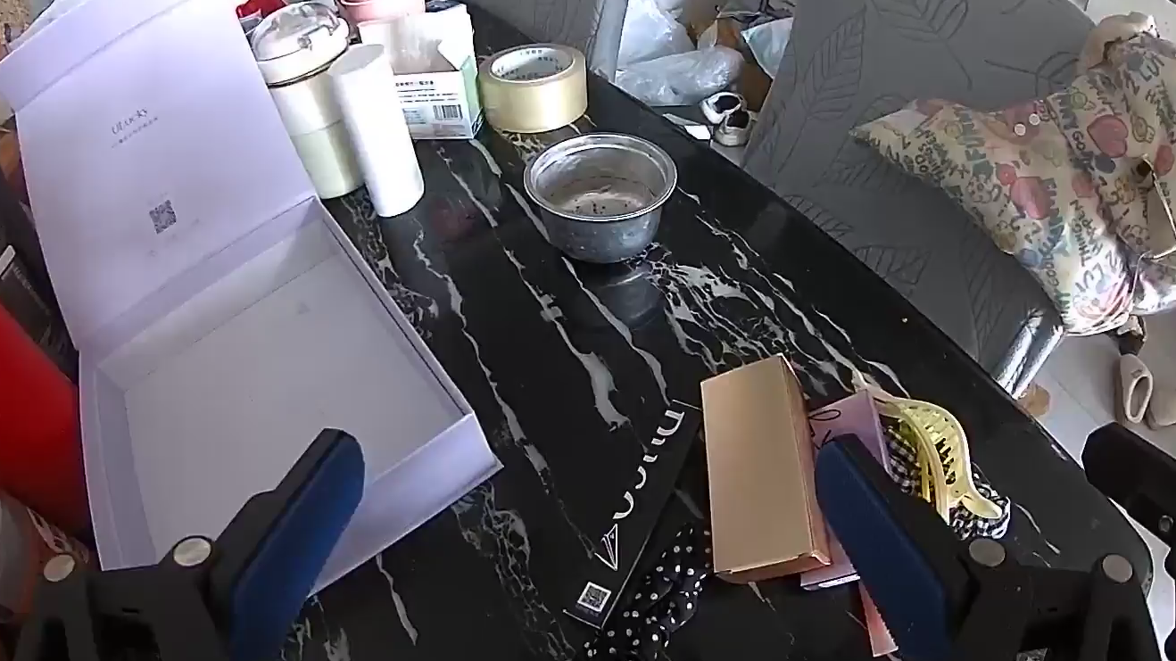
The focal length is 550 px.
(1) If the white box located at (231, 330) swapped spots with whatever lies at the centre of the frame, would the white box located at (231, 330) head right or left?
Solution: right
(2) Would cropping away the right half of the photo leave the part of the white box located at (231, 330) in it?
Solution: yes
